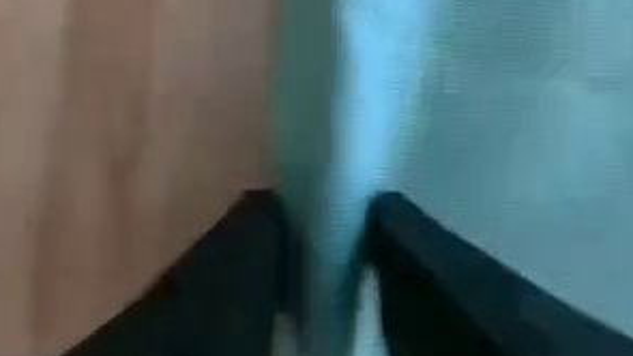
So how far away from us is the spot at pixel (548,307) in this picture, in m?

0.07 m.

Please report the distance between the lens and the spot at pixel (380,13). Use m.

0.11 m.

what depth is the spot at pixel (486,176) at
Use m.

0.11 m.

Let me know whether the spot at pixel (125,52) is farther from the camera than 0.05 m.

Yes.

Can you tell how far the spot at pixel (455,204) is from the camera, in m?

0.11 m.

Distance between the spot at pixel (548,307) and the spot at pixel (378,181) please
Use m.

0.04 m.

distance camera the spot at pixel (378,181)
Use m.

0.11 m.

